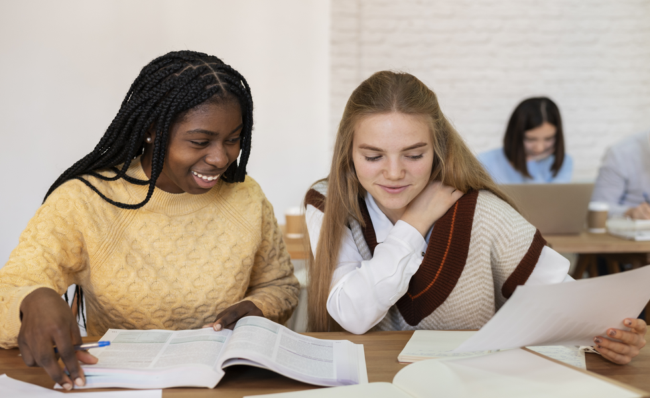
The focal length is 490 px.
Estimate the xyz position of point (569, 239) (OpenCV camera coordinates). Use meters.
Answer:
(1.01, 0.17, 2.04)

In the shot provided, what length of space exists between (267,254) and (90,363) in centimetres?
54

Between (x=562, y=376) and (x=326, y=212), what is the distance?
60 centimetres

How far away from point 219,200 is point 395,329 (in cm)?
51

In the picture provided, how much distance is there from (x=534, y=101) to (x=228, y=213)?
2.26 meters

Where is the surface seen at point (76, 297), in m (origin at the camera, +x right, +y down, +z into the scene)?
(-0.62, 0.25, 1.23)

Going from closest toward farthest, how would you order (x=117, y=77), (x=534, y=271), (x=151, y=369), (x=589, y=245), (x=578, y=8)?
(x=151, y=369)
(x=534, y=271)
(x=589, y=245)
(x=117, y=77)
(x=578, y=8)

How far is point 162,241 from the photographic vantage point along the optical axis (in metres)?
1.09

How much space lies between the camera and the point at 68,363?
716 millimetres

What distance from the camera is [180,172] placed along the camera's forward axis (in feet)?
3.37

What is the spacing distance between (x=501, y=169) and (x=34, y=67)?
247 cm

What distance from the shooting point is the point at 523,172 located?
282 cm

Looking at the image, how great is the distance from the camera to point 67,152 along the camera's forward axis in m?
2.31

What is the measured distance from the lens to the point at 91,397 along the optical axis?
70 cm

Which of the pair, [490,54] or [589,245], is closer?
[589,245]

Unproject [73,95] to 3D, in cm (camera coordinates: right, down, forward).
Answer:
(-116, -48, 229)

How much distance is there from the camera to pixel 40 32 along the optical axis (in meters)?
2.18

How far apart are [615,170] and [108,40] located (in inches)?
106

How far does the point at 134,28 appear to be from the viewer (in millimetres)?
2375

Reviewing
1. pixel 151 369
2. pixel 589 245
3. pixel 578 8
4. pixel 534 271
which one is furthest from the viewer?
pixel 578 8

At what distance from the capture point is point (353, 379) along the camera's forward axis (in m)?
0.75

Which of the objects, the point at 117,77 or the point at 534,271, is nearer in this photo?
the point at 534,271

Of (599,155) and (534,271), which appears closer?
(534,271)
